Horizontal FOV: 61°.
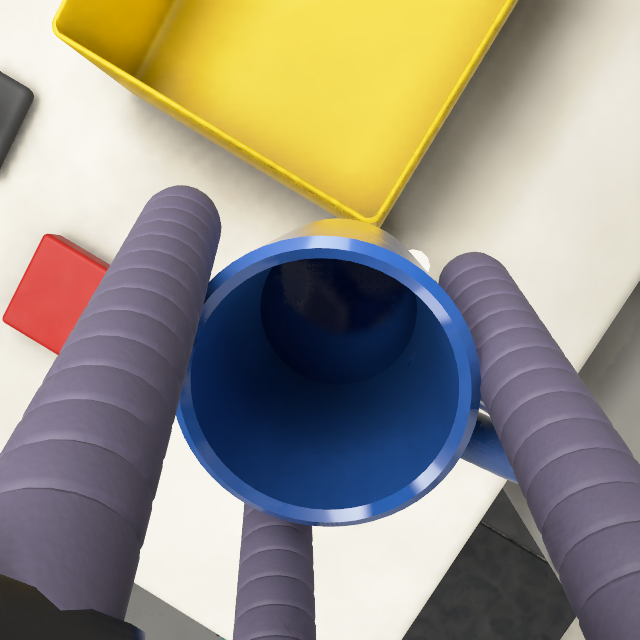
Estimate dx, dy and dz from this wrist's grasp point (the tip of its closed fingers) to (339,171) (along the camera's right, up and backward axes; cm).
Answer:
(2.0, 13.7, -36.6)

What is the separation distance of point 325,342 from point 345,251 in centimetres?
7.6

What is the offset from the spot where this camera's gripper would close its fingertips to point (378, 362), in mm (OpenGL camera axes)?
(20, -16, -28)

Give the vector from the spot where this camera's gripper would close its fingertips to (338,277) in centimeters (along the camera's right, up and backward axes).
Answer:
(0.8, 1.0, -2.2)

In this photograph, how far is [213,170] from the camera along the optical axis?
522 millimetres

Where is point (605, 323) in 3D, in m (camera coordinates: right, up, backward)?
(0.266, -0.003, -0.503)

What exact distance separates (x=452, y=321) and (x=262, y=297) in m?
0.081

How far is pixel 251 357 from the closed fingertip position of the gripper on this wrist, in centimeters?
2.4

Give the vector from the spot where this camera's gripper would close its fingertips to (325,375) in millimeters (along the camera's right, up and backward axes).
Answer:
(4, -21, -31)

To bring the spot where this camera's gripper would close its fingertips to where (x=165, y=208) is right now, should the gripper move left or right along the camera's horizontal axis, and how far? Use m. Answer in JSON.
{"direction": "left", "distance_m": 0.028}

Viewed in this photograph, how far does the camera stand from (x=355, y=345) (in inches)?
6.62

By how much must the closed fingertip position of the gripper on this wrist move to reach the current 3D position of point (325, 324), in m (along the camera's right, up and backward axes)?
(0.004, -0.004, -0.026)

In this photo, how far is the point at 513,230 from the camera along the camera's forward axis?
0.501 meters

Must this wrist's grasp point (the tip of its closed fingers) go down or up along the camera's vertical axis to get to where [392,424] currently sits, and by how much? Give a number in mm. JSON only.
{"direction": "down", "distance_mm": 29}

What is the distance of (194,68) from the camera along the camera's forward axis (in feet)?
1.677

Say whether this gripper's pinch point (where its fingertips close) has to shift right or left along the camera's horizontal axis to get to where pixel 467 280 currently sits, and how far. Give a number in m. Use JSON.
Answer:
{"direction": "right", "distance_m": 0.034}

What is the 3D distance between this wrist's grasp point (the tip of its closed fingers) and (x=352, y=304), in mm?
27

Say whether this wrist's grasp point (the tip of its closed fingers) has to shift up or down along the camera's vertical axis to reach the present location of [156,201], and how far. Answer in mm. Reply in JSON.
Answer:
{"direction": "up", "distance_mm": 21}

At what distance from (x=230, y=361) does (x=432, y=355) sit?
5.0cm

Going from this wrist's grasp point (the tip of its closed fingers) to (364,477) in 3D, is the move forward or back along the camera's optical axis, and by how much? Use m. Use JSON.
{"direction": "back", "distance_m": 0.022}
